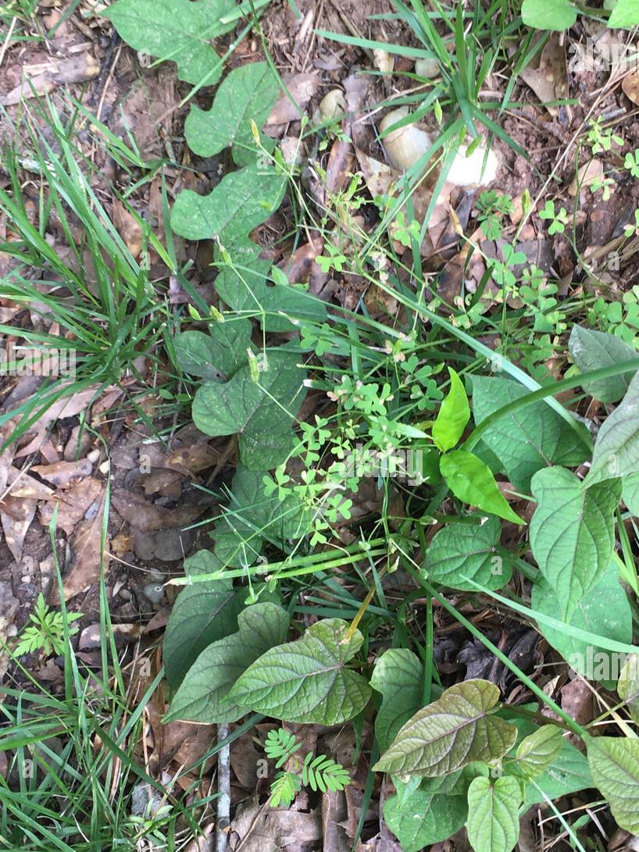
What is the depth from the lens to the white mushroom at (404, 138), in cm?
47.9
